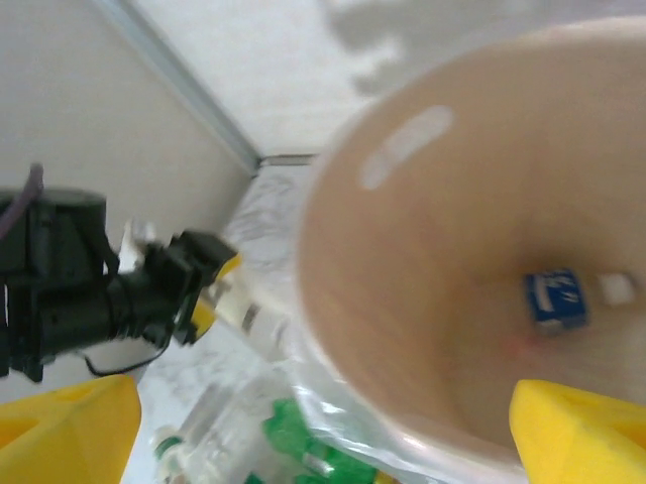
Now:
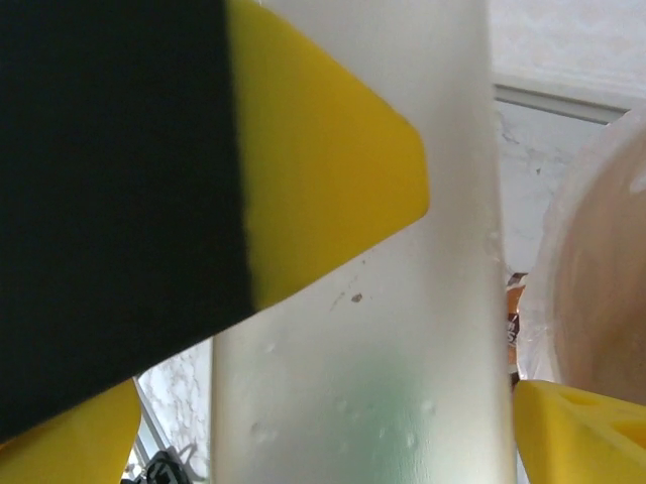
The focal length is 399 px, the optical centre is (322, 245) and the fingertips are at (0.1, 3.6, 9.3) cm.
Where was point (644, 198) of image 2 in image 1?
[382, 192]
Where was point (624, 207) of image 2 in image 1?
[366, 200]
